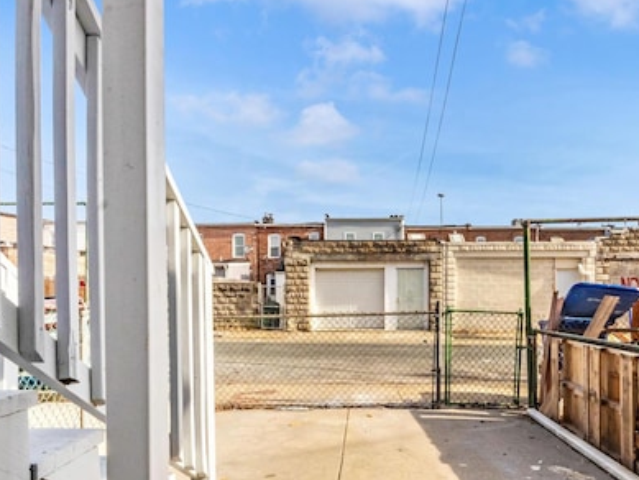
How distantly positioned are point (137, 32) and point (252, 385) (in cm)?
651

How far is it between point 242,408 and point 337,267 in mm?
12133

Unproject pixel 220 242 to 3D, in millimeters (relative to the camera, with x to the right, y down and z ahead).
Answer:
(-4862, 291, 25294)

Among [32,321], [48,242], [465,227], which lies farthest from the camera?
[465,227]

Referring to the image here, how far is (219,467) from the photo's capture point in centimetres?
342

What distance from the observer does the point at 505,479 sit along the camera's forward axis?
3011mm

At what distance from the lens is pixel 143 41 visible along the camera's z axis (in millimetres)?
1231

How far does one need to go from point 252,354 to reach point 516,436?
795 cm

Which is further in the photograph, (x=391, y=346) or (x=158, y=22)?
(x=391, y=346)

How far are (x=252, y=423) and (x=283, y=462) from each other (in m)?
1.26

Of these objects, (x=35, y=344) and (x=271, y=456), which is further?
(x=271, y=456)

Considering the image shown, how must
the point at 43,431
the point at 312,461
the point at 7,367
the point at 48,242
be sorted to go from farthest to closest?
the point at 48,242 → the point at 312,461 → the point at 7,367 → the point at 43,431

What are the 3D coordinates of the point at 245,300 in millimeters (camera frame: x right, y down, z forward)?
(-2823, 2436, 19288)

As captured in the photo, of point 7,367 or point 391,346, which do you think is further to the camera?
point 391,346

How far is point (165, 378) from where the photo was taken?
4.15ft

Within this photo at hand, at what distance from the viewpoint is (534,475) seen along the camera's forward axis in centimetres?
306

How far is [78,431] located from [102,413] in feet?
0.67

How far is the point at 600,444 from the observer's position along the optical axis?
3.44 metres

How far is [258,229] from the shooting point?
25060mm

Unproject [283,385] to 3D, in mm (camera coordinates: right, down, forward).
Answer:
(-517, 2158, 7094)

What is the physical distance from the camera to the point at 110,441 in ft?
3.68

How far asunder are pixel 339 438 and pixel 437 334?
6.84 ft

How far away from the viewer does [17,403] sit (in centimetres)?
118
